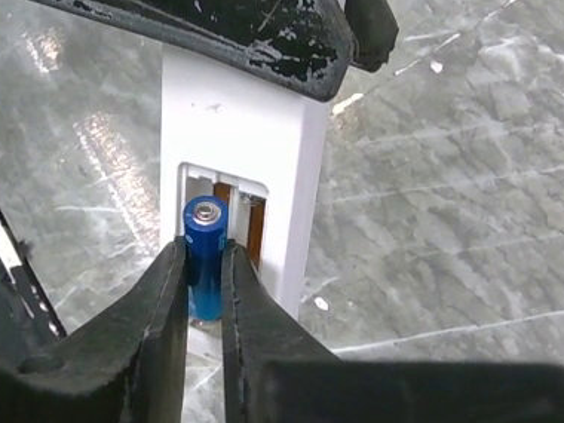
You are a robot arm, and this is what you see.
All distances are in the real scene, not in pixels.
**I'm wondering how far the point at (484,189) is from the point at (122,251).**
As the crow flies, the point at (122,251) to the point at (484,189) is 201mm.

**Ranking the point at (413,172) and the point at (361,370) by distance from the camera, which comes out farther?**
Of the point at (413,172) and the point at (361,370), the camera is farther from the point at (413,172).

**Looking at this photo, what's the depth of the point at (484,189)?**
Looking through the camera, the point at (484,189) is about 319mm away.

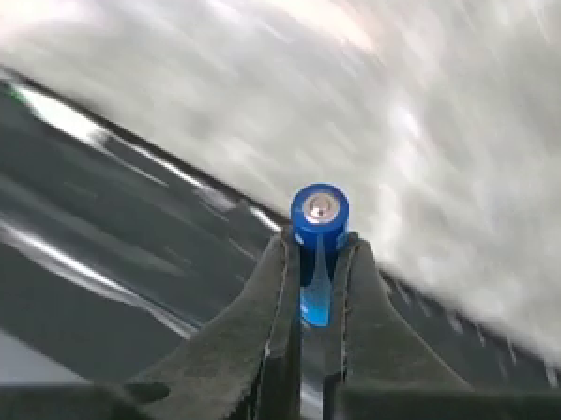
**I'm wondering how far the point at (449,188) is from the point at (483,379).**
As the crow flies, the point at (483,379) to the point at (449,188) is 79mm.

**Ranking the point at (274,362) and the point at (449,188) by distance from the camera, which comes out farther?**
Of the point at (274,362) and the point at (449,188), the camera is farther from the point at (449,188).

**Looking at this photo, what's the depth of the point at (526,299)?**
Looking through the camera, the point at (526,299) is about 269mm away.

